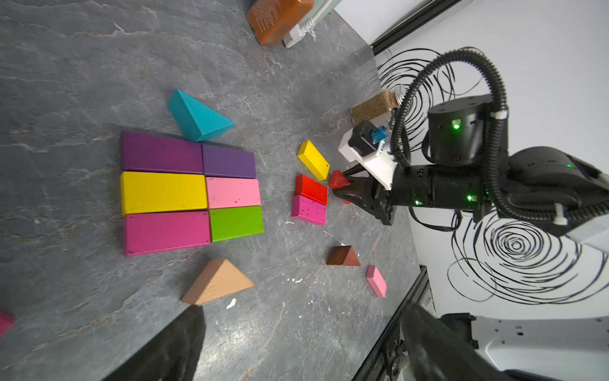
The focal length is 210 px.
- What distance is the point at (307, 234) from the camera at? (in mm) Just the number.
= 318
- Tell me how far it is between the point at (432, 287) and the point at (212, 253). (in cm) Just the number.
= 77.0
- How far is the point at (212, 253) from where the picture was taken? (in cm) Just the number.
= 21.0
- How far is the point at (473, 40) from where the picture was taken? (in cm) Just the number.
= 60.3
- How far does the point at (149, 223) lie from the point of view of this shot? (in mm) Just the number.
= 163
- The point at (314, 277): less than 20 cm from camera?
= Nope
